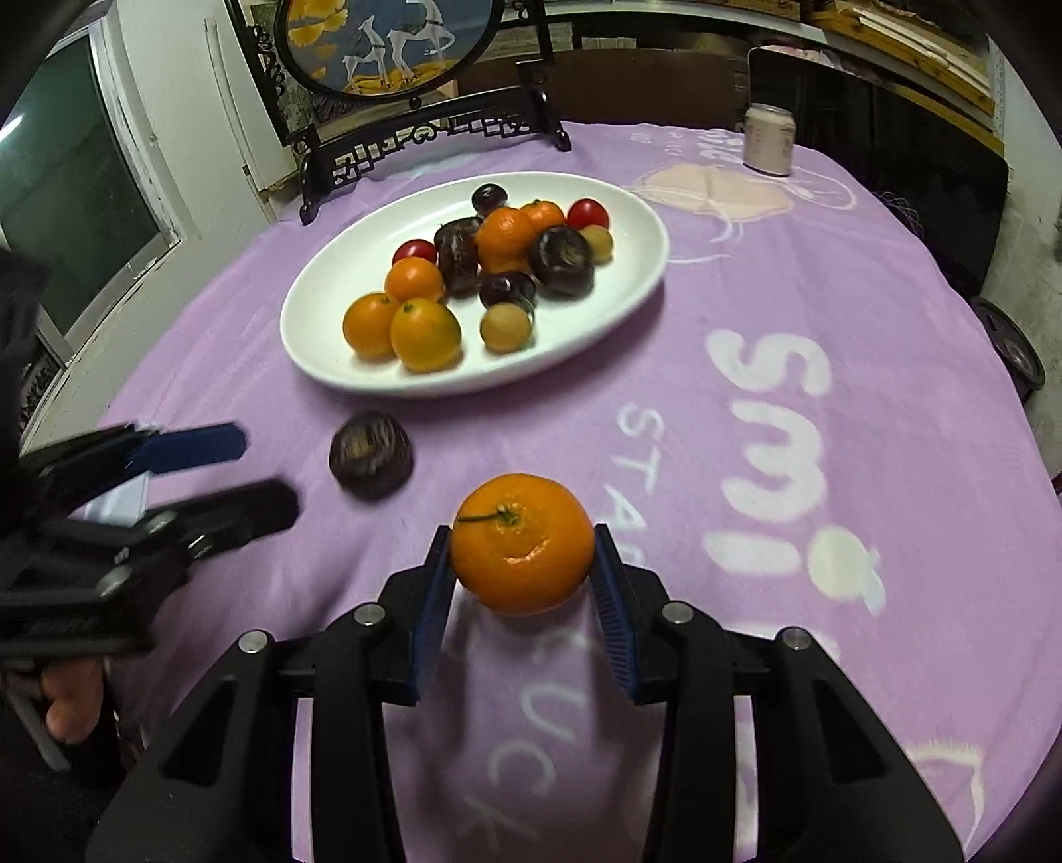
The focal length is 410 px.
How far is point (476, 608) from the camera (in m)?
0.14
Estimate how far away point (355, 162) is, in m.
0.47
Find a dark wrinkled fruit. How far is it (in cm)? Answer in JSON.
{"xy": [371, 453], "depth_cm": 16.7}
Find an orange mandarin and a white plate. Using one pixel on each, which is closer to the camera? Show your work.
Orange mandarin: at (524, 544), depth: about 9.7 cm
White plate: at (311, 311), depth: about 24.5 cm
Comparison: 9.7 < 24.5
Closer to the camera: orange mandarin
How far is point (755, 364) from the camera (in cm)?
18.7
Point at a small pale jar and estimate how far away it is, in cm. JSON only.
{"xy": [768, 139], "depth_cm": 32.1}
